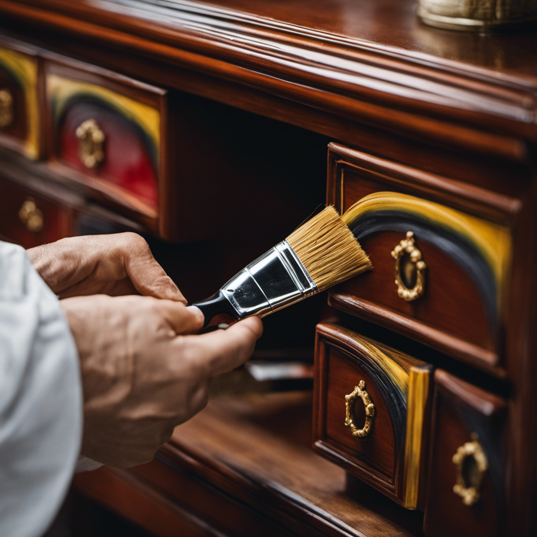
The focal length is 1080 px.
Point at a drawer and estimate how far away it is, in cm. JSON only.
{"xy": [426, 254], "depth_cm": 66.8}
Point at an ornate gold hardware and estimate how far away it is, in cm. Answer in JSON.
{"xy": [409, 269], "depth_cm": 68.4}
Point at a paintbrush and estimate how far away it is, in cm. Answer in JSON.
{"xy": [292, 269], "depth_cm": 73.1}
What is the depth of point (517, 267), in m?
0.611
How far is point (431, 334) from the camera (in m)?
0.670
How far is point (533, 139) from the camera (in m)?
0.584
